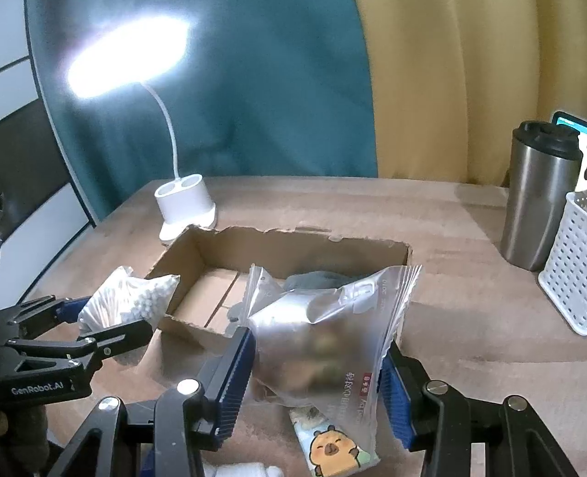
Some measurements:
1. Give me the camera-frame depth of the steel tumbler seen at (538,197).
It's roughly 20.3 centimetres from the lens.
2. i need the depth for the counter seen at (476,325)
It's roughly 22.0 centimetres from the lens.
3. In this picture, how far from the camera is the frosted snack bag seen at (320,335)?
I'd say 10.3 centimetres.
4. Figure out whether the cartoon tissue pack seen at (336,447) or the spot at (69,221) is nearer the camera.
The closer one is the cartoon tissue pack seen at (336,447).
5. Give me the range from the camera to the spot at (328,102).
Approximately 42.9 centimetres.
